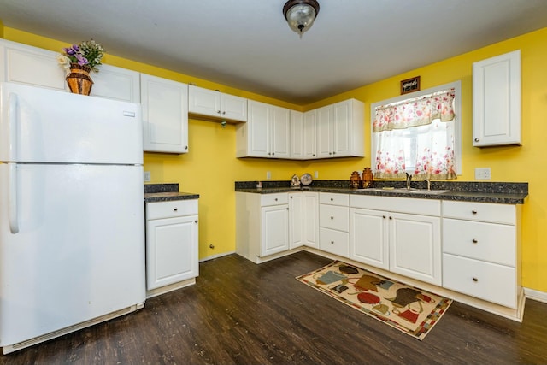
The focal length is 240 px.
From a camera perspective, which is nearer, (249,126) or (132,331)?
(132,331)

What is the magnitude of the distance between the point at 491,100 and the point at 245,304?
2840 millimetres

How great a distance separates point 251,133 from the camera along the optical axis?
3275 mm

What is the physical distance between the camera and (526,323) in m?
1.75

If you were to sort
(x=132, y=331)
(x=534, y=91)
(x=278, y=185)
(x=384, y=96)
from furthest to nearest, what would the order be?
(x=278, y=185) → (x=384, y=96) → (x=534, y=91) → (x=132, y=331)

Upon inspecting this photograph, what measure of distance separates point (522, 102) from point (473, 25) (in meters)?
0.85

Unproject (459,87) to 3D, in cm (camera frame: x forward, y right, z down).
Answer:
(251, 199, -101)

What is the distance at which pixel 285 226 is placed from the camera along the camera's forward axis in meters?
3.22

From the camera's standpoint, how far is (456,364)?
1389mm

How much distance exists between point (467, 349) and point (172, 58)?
11.6 feet

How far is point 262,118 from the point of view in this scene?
3395mm

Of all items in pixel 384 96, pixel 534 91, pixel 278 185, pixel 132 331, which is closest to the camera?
pixel 132 331

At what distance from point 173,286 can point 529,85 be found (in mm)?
3839

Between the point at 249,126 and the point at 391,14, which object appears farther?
the point at 249,126

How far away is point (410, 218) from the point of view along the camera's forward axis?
232cm

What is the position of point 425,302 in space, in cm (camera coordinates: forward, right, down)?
(207, 134, 106)

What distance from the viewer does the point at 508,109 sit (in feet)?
6.64

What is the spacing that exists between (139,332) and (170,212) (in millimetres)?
987

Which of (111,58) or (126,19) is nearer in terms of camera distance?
(126,19)

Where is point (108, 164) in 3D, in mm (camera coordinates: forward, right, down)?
(1823, -1276, -139)

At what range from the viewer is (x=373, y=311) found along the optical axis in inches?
76.1

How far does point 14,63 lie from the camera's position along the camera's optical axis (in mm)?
1804

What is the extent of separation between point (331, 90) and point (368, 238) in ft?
7.27
